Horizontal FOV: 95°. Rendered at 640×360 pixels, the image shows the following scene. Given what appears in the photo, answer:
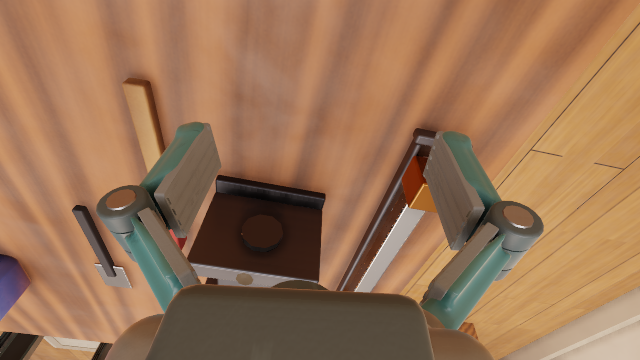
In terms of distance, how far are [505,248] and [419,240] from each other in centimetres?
20.6

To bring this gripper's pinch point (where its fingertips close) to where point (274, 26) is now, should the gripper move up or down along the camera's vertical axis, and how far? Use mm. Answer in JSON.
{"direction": "up", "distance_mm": 70}

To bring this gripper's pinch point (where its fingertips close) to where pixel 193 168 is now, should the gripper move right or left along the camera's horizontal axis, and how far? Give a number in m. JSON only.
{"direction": "left", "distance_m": 0.050}

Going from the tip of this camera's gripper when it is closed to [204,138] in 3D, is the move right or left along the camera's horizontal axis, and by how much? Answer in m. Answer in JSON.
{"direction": "left", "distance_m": 0.049}

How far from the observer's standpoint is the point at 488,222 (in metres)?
0.090

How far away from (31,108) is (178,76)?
114 mm

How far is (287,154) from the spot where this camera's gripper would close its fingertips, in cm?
9.2

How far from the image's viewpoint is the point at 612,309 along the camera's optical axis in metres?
1.760

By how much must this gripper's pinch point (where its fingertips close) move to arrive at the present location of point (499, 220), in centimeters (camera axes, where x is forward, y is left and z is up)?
(-4.7, -5.3, -2.7)

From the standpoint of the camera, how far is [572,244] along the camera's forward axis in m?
1.431

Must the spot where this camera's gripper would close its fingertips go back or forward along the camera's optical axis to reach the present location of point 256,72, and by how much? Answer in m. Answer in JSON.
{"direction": "forward", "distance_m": 0.047}

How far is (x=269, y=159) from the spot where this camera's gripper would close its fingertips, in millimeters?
100

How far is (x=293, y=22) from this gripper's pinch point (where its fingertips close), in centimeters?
7.8

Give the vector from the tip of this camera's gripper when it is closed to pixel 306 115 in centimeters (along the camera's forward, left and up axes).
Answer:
(6.5, 1.0, 2.9)

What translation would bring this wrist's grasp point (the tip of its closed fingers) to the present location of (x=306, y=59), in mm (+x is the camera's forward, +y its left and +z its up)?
(40, 9, 57)

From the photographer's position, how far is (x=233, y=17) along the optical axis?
0.531 ft

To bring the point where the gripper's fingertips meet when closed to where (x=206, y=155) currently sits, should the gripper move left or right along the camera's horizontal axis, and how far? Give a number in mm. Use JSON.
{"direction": "left", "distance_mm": 49}

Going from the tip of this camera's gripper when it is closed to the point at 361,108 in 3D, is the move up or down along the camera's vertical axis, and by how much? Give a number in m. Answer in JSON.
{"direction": "up", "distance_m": 0.033}

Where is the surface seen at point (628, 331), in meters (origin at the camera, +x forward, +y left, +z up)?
(1.714, -1.779, -0.874)

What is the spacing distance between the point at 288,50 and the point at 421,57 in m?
0.077
